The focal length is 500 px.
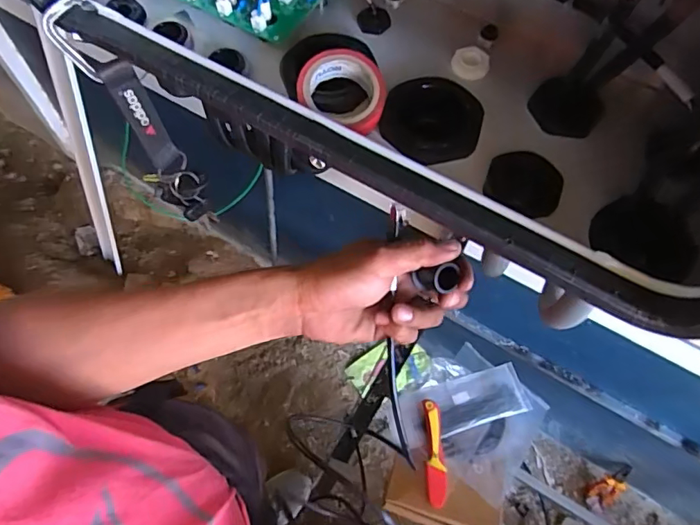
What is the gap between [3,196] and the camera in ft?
5.810

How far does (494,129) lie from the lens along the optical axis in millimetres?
305

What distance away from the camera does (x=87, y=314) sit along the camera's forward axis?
0.390 metres

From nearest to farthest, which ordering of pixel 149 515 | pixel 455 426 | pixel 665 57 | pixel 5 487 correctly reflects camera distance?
pixel 5 487
pixel 665 57
pixel 149 515
pixel 455 426

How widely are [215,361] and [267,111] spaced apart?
134.7 centimetres

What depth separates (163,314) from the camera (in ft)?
1.295

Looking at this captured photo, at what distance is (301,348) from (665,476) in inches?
39.39

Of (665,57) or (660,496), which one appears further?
(660,496)

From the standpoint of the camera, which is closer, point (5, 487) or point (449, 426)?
point (5, 487)

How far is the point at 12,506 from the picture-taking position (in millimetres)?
241

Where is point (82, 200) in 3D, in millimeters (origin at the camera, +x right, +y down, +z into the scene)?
(-951, -220, 1779)

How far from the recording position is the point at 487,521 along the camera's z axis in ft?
2.900

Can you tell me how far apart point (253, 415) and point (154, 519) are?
121.8cm

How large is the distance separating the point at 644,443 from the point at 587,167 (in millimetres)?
1135

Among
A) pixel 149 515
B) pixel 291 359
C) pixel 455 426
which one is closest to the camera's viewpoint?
pixel 149 515

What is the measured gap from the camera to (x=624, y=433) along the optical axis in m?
1.194

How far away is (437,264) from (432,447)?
659mm

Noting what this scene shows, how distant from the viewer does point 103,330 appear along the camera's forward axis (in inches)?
15.33

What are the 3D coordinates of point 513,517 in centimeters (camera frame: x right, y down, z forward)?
(46.0, 71.5, 143.5)

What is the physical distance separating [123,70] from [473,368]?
951mm

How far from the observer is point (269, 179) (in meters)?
1.067

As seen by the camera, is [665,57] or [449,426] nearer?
[665,57]

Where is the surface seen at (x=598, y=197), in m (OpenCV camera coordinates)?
(0.145, -0.038, 0.294)
